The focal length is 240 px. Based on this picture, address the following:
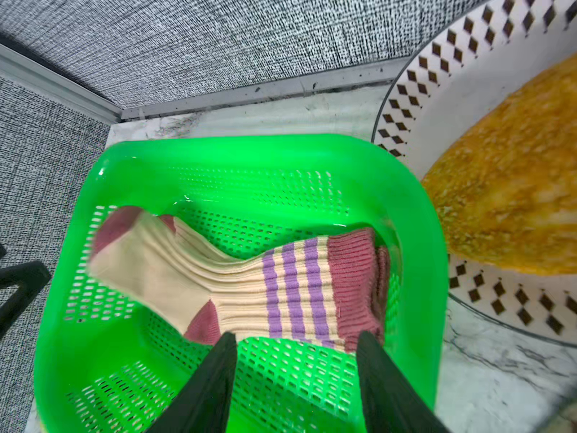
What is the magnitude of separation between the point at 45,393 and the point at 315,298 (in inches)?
11.48

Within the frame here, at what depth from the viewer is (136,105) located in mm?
510

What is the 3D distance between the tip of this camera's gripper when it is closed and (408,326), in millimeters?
51

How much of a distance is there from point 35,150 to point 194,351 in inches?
20.00

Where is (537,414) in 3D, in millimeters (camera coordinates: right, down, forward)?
(152, 113, 146)

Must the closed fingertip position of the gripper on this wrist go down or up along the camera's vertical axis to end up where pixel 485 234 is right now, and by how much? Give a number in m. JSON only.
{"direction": "up", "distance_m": 0.039}

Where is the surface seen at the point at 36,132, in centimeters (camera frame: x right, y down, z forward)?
(-48.7, -15.2, 48.1)

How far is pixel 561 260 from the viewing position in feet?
0.37

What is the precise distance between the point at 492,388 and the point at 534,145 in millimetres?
146

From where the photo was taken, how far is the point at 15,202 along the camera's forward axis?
1.546 feet

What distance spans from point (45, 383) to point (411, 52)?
0.48 m

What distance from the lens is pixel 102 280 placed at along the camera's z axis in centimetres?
24.0

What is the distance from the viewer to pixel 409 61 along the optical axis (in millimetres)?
178

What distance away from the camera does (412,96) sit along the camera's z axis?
7.23 inches

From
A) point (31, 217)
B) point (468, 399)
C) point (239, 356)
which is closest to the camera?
point (468, 399)

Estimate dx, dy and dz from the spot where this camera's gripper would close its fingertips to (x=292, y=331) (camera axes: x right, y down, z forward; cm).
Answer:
(0.0, 4.4, 11.4)

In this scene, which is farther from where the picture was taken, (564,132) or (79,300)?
(79,300)

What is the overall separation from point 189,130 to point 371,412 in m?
0.41

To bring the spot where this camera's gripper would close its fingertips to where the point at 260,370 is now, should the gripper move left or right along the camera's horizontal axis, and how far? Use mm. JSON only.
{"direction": "left", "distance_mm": 30}

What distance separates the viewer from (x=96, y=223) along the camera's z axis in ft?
0.96

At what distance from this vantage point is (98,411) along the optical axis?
24.5 centimetres

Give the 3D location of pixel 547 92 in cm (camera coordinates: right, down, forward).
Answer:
(12.3, -5.5, 10.9)

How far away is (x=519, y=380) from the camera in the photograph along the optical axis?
15.2 centimetres

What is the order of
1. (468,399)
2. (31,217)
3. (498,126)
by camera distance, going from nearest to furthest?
(498,126), (468,399), (31,217)

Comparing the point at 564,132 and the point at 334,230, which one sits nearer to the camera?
the point at 564,132

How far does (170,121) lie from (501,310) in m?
0.49

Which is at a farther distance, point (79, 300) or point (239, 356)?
point (79, 300)
